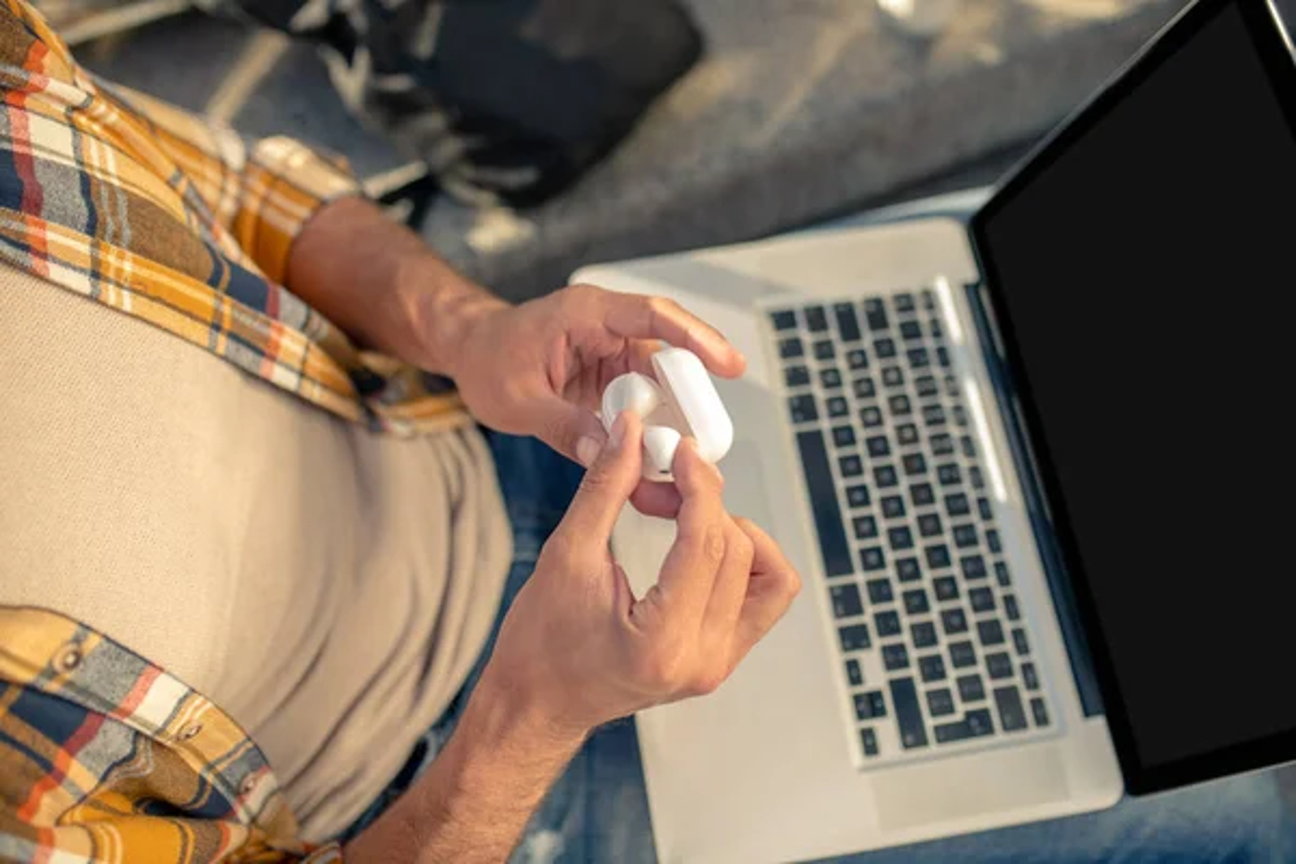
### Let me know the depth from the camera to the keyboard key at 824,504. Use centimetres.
The camera is 84.4 centimetres from the keyboard key at 824,504.

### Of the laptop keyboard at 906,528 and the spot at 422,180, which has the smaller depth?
The laptop keyboard at 906,528 is in front.

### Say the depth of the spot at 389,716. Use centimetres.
Roughly 80.6 centimetres.

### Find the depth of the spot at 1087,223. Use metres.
About 0.797 metres from the camera.

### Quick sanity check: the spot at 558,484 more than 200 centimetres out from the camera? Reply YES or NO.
NO

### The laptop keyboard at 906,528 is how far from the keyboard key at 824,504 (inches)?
2.0 inches

